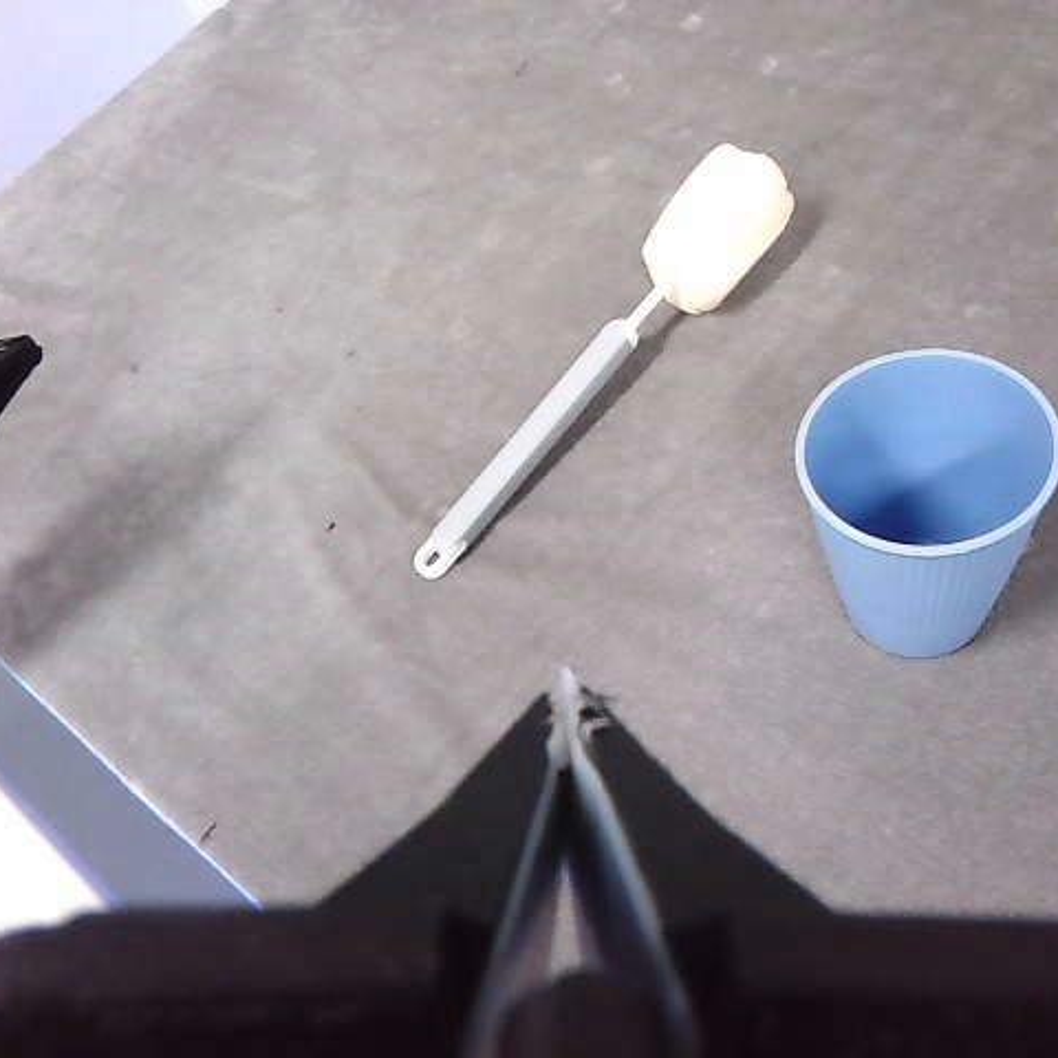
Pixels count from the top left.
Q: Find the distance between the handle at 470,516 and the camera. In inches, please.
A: About 19.1 inches from the camera.
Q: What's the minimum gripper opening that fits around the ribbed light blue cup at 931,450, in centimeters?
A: Roughly 8.1 centimeters.
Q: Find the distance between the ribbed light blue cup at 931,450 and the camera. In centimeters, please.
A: Its depth is about 37.9 centimeters.
